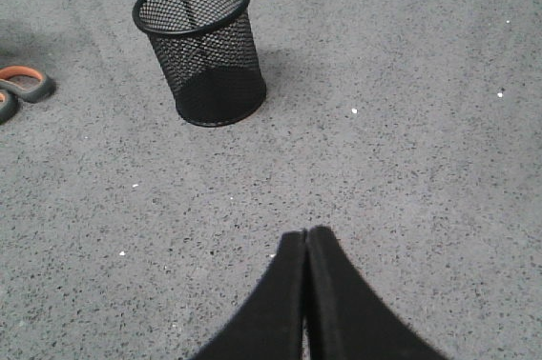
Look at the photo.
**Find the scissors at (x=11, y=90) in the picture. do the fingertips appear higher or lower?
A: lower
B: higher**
A

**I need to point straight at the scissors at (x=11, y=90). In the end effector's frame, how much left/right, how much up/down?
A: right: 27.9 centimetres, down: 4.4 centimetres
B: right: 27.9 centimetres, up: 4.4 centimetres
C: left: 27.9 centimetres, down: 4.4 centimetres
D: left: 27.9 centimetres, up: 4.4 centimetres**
C

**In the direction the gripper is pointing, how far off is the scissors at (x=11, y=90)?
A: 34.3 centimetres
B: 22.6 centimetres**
A

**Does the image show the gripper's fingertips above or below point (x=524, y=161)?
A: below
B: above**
A

